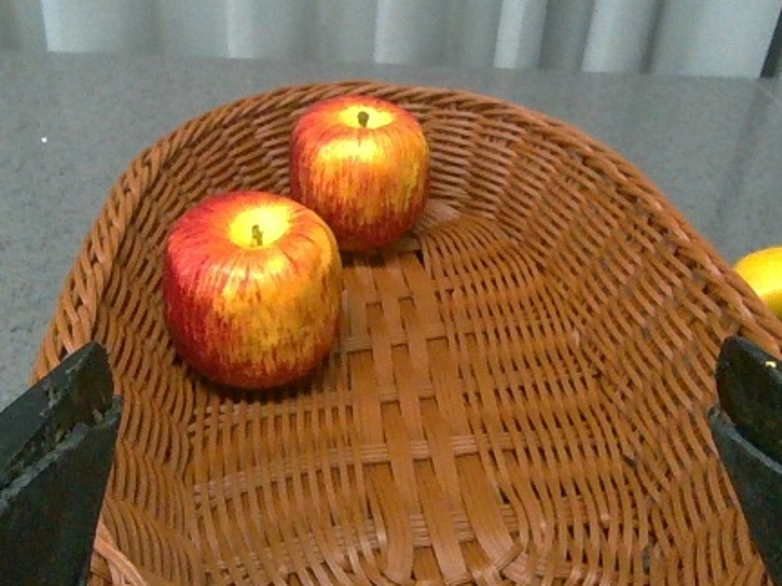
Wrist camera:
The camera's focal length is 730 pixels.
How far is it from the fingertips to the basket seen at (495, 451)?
18.1 centimeters.

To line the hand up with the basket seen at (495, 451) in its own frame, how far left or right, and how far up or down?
Right by 4.9 centimeters / down by 14.0 centimeters.

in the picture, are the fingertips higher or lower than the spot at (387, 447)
Higher.

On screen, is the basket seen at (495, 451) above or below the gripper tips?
Below.

